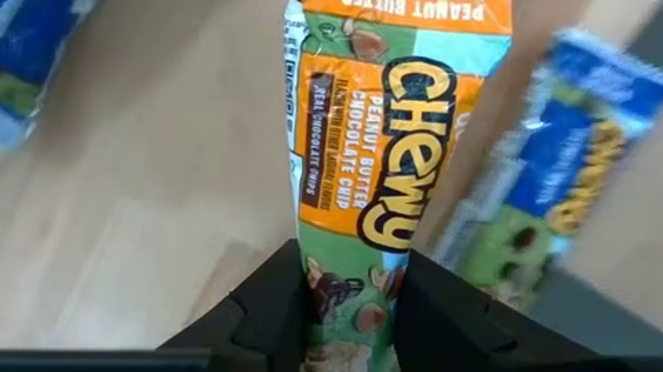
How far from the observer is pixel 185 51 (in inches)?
4.51

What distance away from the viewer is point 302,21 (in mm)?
69

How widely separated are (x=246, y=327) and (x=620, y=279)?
17.6 centimetres

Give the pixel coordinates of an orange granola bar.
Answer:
(385, 142)

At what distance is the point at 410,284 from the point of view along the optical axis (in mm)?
83

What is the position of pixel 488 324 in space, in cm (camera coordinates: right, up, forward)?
(2.3, -2.0, 6.6)

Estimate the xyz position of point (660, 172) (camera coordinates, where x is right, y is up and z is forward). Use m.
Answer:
(0.122, 0.005, 0.169)

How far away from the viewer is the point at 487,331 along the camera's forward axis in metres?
0.064

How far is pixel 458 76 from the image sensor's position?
70 mm

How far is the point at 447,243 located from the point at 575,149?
45 mm

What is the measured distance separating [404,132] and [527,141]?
0.241 feet

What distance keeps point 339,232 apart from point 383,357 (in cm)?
2.9

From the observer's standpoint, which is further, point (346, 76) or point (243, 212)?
point (243, 212)

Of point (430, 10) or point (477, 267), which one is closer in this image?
point (430, 10)

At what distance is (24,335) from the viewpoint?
0.129 meters

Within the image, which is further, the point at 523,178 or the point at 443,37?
the point at 523,178

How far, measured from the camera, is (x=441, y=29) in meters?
0.068

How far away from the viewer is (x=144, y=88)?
115 millimetres
